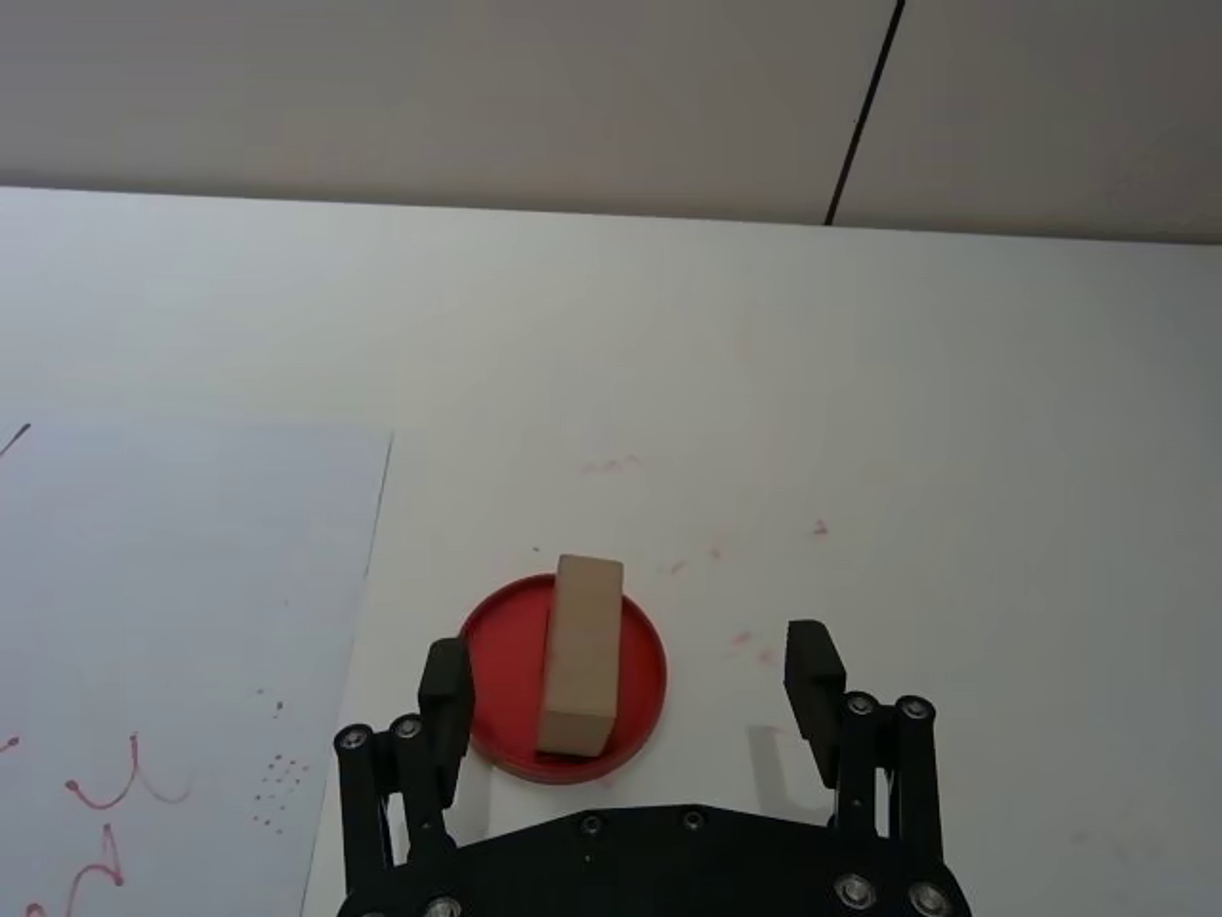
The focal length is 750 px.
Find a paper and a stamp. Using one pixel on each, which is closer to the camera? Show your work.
Paper: at (174, 575), depth ≈ 23.9 cm
Stamp: at (577, 656), depth ≈ 19.3 cm
Compare the depths: 19.3 < 23.9
Closer: stamp
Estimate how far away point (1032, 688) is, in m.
0.256
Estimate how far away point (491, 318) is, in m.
0.340
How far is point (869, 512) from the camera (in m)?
0.295
